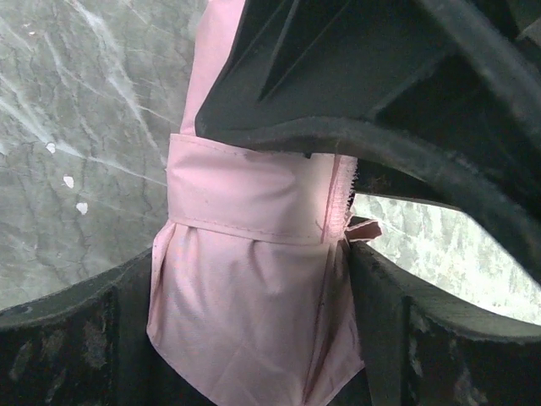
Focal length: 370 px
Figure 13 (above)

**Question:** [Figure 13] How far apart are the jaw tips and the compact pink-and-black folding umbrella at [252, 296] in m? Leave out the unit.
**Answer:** 0.041

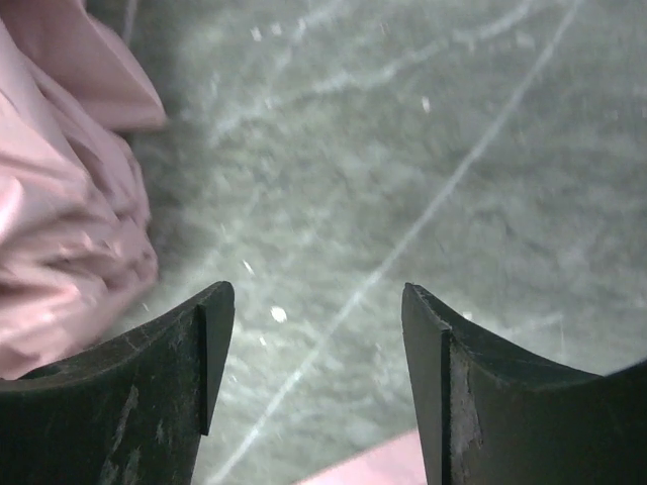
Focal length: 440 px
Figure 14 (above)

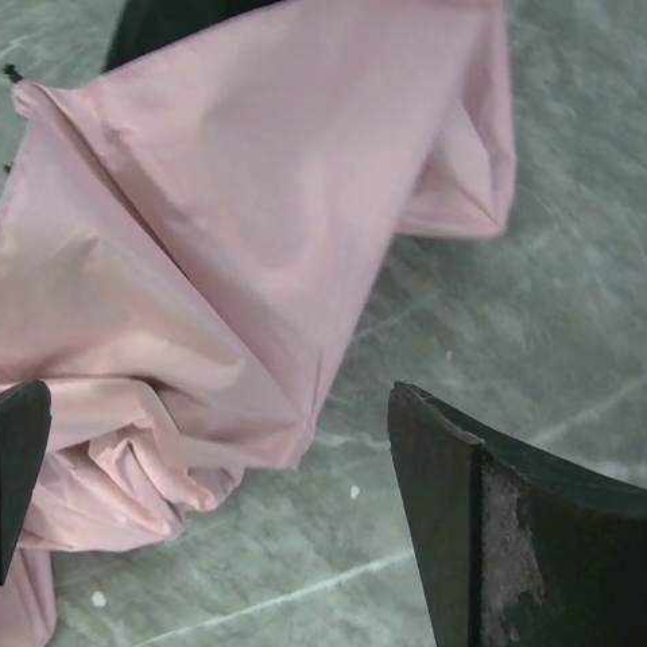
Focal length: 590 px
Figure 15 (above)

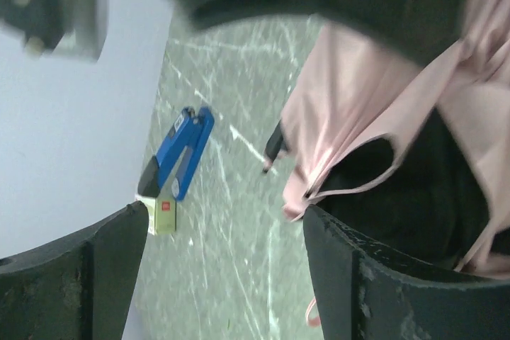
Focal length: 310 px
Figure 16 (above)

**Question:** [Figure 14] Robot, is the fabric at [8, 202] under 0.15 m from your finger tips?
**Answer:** yes

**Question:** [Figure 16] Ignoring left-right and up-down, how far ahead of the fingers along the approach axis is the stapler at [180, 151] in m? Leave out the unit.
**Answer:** 0.185

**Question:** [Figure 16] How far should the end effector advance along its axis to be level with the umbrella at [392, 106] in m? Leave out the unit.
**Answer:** 0.029

